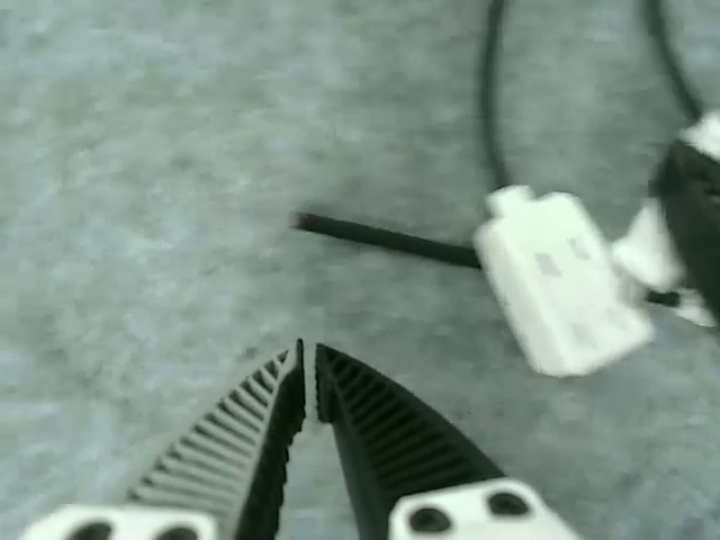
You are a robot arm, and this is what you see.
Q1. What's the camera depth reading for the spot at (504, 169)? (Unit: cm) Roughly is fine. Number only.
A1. 17

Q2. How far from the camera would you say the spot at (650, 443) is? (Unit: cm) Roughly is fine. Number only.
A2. 17

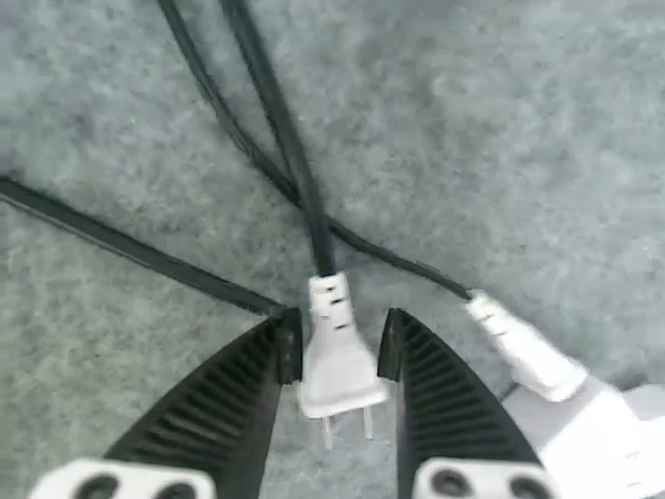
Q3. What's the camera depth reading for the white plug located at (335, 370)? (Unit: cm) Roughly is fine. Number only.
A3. 13

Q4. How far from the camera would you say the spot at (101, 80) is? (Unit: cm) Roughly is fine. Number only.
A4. 11

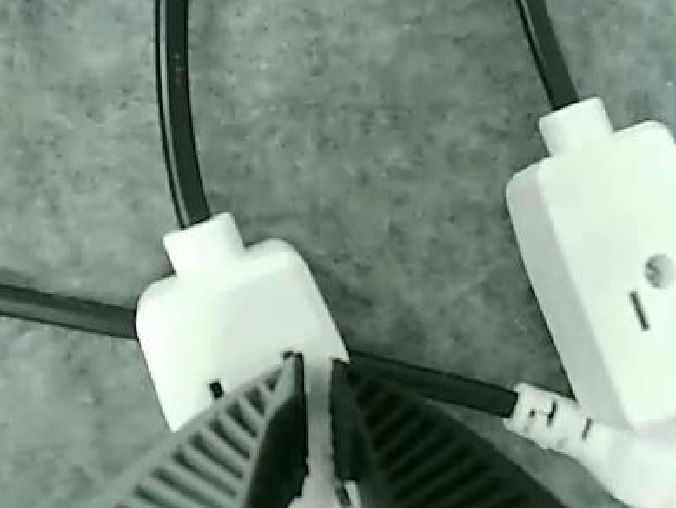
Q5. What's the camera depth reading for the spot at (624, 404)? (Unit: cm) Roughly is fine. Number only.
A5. 13

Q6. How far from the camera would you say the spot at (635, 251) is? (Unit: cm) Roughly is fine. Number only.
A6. 13

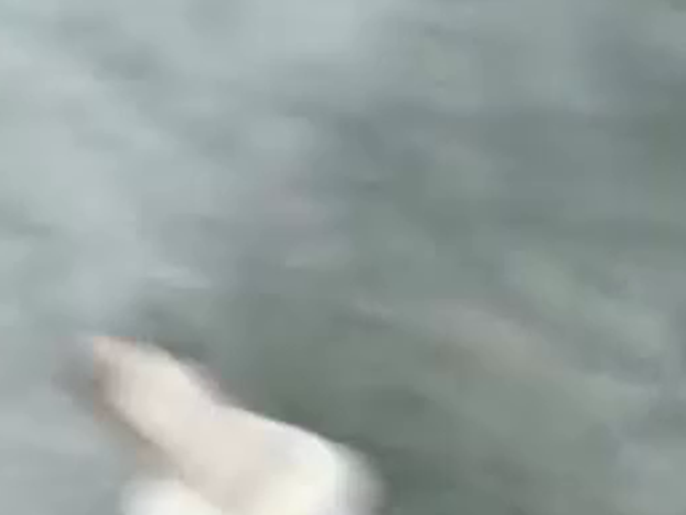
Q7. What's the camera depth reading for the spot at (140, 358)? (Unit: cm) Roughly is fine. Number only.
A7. 11

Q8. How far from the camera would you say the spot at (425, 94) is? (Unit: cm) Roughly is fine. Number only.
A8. 11

